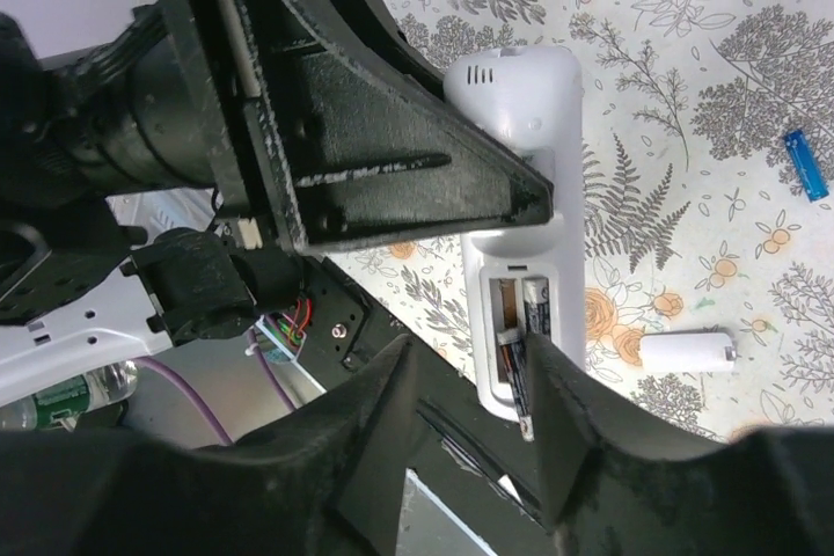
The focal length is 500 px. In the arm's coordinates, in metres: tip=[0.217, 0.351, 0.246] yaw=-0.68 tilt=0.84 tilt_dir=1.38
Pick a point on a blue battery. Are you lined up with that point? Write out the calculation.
Blue battery: pixel (795, 141)
Spot straight below the gripper: (525, 317)
Gap right in the picture: about 0.094 m
Gap up in the picture: about 0.077 m
Picture right, in the arm's axes = (cos(yaw), sin(yaw)) = (cos(-0.68), sin(-0.68)) = (0.778, -0.629)
Picture up, in the arm's axes = (-sin(yaw), cos(yaw)) = (0.629, 0.778)
Move = gap right * picture right + gap up * picture up = 0.094 * (0.778, -0.629) + 0.077 * (0.629, 0.778) = (0.122, 0.001) m
Goal = tip + move = (0.217, 0.351) + (0.122, 0.001) = (0.339, 0.352) m
Distance to move = sqrt(0.122^2 + 0.001^2) = 0.122 m
Lined up (within 0.02 m)? 0.122 >= 0.02, so no
